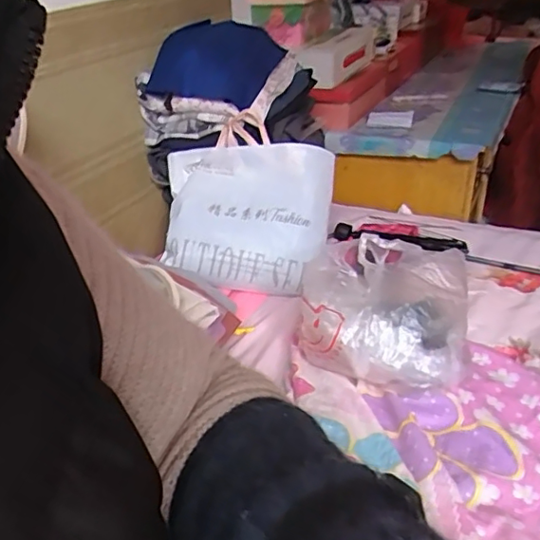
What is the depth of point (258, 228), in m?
0.986
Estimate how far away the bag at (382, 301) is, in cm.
77.5
